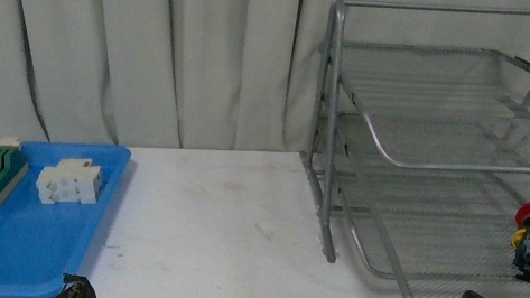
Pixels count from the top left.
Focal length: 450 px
[request] Looking at the white blocky component at (73, 180), how wide is it? No need to be exact.
[reply] 3 inches
